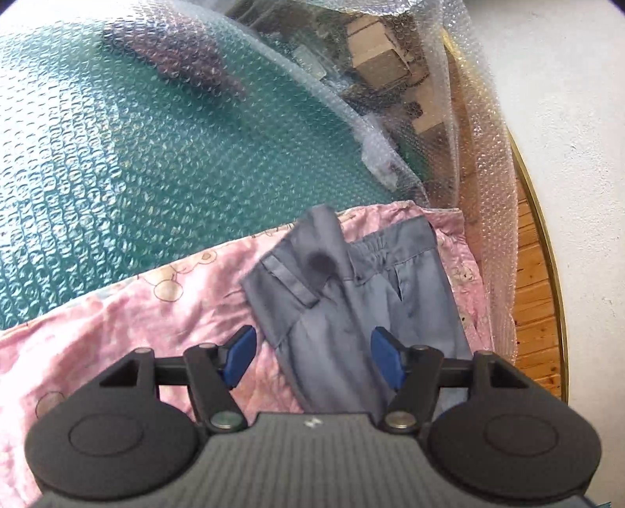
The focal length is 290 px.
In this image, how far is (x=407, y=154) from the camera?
0.482 meters

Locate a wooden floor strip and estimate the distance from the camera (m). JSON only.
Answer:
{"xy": [536, 297], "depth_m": 0.496}

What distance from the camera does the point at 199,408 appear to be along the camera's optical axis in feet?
0.200

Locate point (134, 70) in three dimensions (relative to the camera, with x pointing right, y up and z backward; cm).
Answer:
(-16.4, 17.2, -19.3)

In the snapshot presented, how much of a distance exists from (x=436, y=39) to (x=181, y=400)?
53.9 cm

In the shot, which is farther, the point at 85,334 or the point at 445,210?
the point at 445,210

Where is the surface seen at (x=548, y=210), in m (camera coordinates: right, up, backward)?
(0.485, 0.096, -0.452)

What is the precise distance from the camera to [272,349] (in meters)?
0.207

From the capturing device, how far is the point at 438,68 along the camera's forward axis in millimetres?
357

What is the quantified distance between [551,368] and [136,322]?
80.2 cm

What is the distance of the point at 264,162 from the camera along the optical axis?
0.286 m

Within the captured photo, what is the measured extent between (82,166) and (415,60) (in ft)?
1.512

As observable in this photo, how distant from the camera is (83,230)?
0.489 feet

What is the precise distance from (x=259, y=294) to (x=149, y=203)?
0.108 meters

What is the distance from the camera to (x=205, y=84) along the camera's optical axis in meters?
0.242

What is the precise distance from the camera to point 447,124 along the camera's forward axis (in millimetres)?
417

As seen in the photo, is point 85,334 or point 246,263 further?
point 246,263

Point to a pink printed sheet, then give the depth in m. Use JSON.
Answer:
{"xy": [127, 312], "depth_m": 0.150}

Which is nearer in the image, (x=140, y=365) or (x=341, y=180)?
(x=140, y=365)
